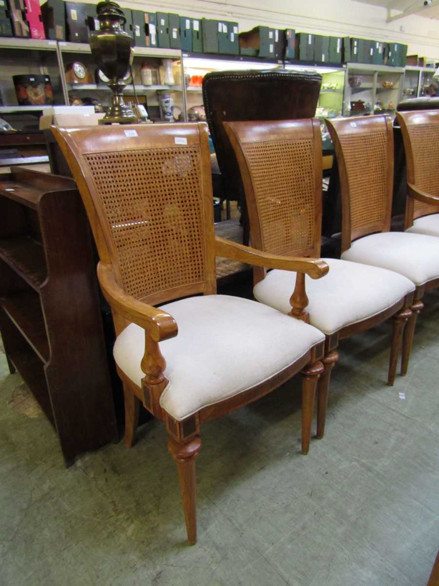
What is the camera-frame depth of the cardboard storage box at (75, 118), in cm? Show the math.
Opposite edges: (39, 119), (104, 113)
Physical size parallel to the image plane ≈ 22.9 cm
Apparent size = √((104 - 39)² + (119 - 113)²) = 65 px
Focal length ≈ 380 px
Depth = focal length · physical size / apparent size = 380 · 22.9 / 65 = 133.9 cm
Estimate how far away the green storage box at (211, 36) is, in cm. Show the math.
Opposite edges: (210, 19), (210, 54)
Physical size parallel to the image plane ≈ 37.1 cm
Apparent size = 54 - 19 = 35 px
Depth = focal length · physical size / apparent size = 380 · 37.1 / 35 = 402.8 cm
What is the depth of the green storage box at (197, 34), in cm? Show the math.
Opposite edges: (196, 19), (197, 53)
Physical size parallel to the image plane ≈ 35.9 cm
Apparent size = √((197 - 196)² + (53 - 19)²) = 34 px
Depth = focal length · physical size / apparent size = 380 · 35.9 / 34 = 401.2 cm
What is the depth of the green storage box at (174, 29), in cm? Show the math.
Opposite edges: (173, 14), (175, 49)
Physical size parallel to the image plane ≈ 35.2 cm
Apparent size = √((175 - 173)² + (49 - 14)²) = 35 px
Depth = focal length · physical size / apparent size = 380 · 35.2 / 35 = 382.2 cm
